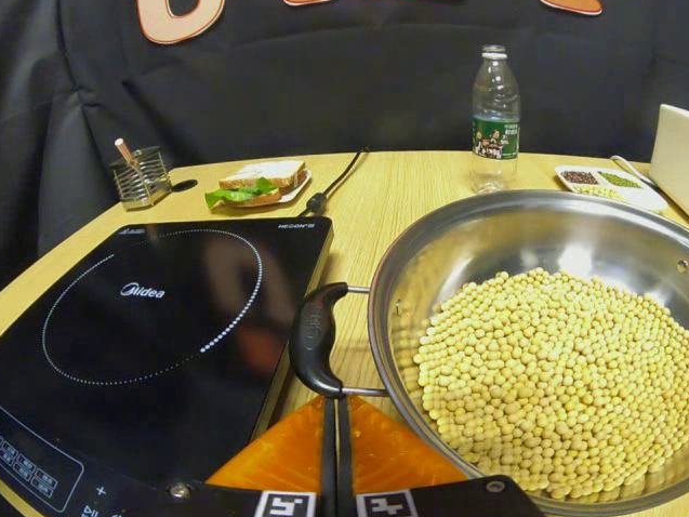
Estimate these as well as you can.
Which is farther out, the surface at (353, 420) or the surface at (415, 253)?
the surface at (415, 253)
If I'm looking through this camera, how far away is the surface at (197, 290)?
~0.236 m
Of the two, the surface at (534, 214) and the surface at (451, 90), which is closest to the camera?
the surface at (534, 214)
